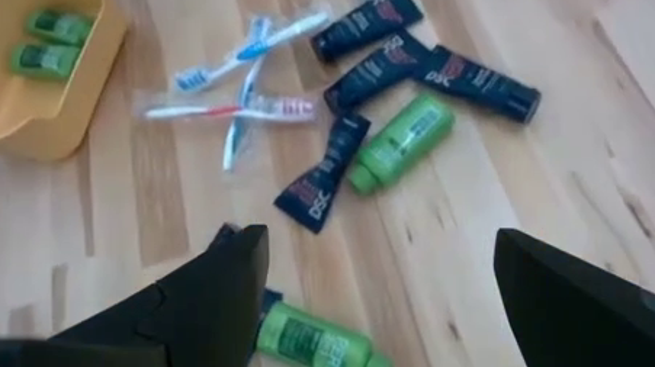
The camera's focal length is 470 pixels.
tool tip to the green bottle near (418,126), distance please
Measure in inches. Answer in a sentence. The distance separating the green bottle near (418,126) from the fingertips is 10.8 in.
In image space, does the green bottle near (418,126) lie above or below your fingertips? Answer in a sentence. The green bottle near (418,126) appears above the fingertips in the picture.
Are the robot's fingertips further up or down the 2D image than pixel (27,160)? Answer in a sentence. In the 2D image, the robot's fingertips appear further down.
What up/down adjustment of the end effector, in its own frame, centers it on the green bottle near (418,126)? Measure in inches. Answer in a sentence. The up/down offset of the green bottle near (418,126) from the tool axis, in the gripper frame, is 1.8 in down.
